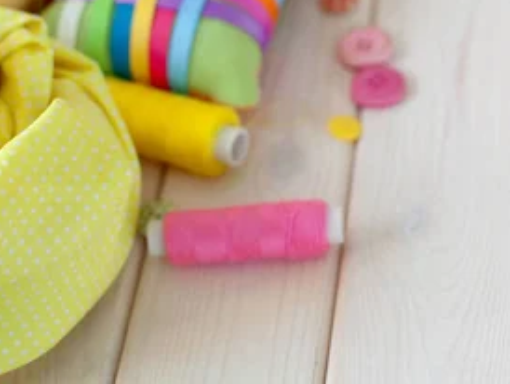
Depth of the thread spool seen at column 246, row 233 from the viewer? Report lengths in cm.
Approx. 68.9 cm.
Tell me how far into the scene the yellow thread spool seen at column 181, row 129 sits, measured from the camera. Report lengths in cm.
Approx. 71.2 cm.
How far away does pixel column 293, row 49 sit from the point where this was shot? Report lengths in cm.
Approx. 76.9 cm.
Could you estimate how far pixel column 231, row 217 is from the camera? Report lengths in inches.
Approx. 27.3 in.
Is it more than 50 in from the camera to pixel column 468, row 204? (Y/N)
N.
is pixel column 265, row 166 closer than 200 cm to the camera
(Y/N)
Y.
